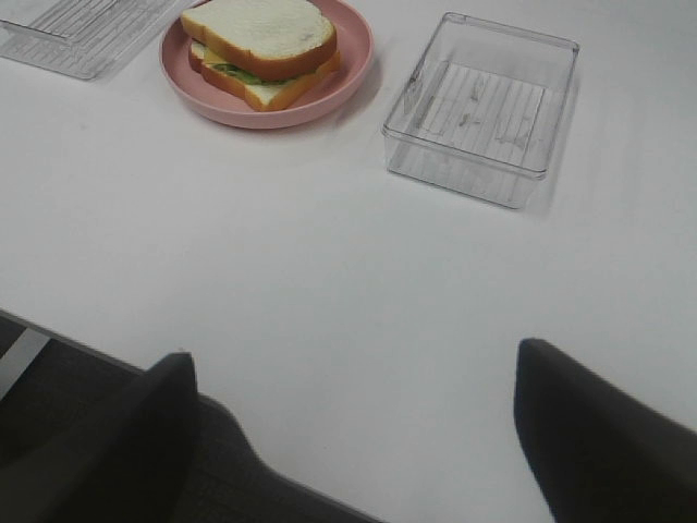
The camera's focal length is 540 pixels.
fingertips to the plate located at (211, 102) (centimeters) = 43.2
left or right from the jaws to the crust located at (301, 64) = left
camera range to the crust located at (301, 64) (centimeters) = 48.8
